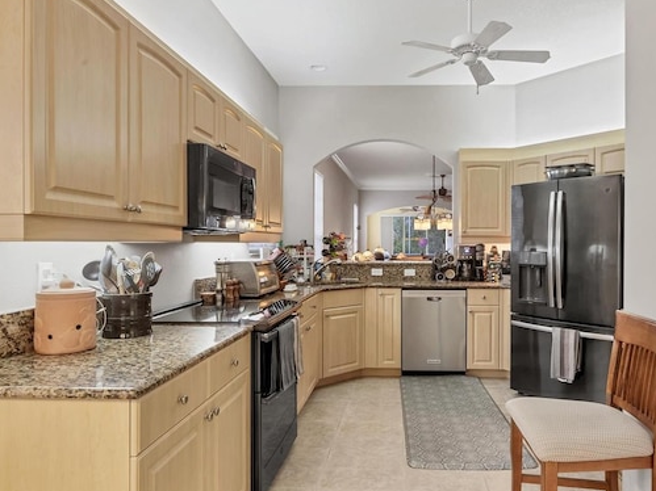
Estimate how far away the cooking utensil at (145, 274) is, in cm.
201.4
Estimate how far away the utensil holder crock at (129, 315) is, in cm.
191.0
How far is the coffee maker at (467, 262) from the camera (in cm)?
485.9
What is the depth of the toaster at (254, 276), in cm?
341.0
